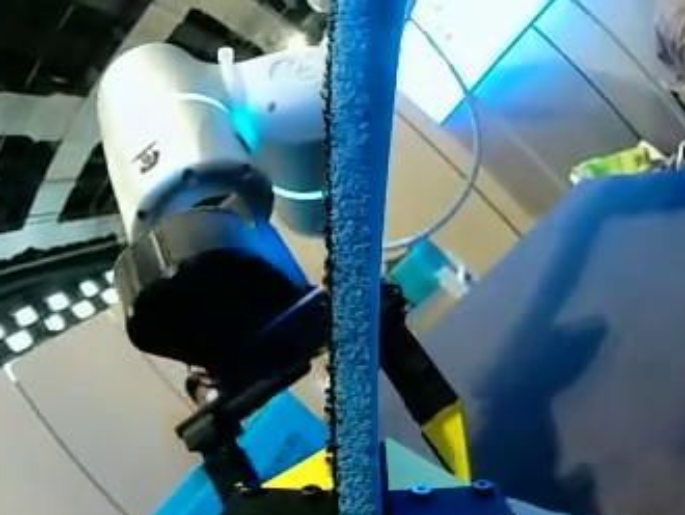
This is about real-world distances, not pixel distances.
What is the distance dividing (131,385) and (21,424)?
0.71 m

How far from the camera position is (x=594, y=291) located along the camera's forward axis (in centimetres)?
41.0

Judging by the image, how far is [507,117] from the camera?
6.183ft

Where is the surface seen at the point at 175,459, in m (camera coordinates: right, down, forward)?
(-0.919, 1.081, 2.080)

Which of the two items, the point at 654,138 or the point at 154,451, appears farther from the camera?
the point at 154,451

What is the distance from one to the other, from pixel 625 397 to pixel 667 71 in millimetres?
1928

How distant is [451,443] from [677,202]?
0.41 m

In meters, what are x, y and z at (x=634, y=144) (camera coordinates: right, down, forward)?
(1.339, -0.542, 1.665)

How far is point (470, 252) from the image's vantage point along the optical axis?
2.21 metres

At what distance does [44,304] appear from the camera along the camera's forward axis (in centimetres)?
506.9

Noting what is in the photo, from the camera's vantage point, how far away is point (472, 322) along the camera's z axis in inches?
27.74

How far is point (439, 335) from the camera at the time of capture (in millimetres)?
804

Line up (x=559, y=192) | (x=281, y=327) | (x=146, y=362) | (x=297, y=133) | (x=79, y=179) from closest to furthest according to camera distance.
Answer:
(x=281, y=327), (x=297, y=133), (x=559, y=192), (x=146, y=362), (x=79, y=179)

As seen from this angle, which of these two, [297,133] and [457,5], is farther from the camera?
[457,5]

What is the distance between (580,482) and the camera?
0.705ft

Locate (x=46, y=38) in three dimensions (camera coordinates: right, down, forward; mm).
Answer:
(-3271, -2415, 3570)

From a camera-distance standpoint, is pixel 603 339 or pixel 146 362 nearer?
pixel 603 339

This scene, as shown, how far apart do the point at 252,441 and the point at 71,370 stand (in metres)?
2.03

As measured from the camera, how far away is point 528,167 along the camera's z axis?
1933 millimetres

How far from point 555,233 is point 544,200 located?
1410 mm

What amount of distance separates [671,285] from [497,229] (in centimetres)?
192.5

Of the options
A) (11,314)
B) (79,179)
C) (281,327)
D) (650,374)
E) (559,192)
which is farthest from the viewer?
(79,179)

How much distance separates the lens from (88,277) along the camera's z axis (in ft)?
19.10
